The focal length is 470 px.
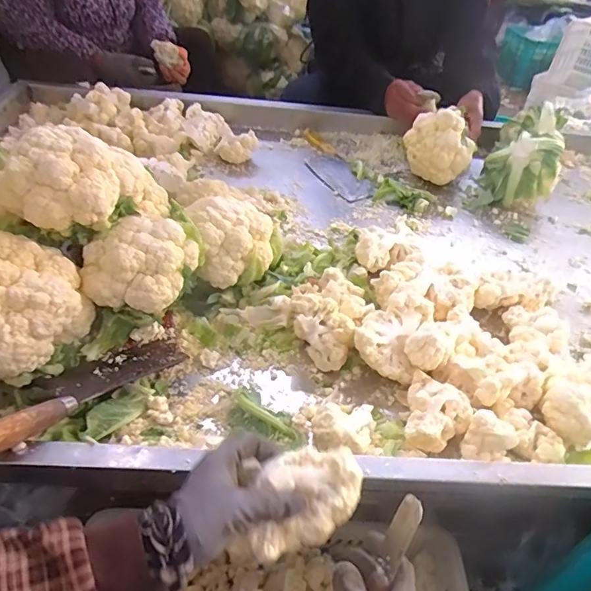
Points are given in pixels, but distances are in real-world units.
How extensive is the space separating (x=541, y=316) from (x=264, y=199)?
23.56 inches

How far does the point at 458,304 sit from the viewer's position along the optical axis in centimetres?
80.3

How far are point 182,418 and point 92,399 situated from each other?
0.12m

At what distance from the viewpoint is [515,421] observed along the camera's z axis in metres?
0.62

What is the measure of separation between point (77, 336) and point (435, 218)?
78.8 cm

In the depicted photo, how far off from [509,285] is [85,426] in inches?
28.40

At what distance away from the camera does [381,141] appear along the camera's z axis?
1.29 meters

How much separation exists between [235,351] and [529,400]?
17.38 inches

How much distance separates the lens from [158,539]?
1.142 ft

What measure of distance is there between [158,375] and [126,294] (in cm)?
12.8

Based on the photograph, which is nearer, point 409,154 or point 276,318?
point 276,318

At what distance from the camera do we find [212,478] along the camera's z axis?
0.38 m

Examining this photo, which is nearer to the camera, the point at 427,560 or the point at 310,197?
the point at 427,560

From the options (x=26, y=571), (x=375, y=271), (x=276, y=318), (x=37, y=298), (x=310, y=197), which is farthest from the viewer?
(x=310, y=197)

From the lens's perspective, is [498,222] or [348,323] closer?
[348,323]

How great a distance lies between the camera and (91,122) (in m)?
1.03

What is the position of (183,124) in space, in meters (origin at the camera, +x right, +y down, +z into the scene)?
(-0.264, -0.402, 1.151)

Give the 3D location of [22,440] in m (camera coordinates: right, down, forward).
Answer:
(-0.296, 0.157, 0.508)

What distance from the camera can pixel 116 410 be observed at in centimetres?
61.7

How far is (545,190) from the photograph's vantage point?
3.657 feet

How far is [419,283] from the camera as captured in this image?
82.1 centimetres

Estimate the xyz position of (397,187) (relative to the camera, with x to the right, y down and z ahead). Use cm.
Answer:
(23.5, -24.7, 110.8)

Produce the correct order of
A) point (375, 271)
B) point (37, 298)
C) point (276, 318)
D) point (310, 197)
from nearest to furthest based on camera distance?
point (37, 298) < point (276, 318) < point (375, 271) < point (310, 197)
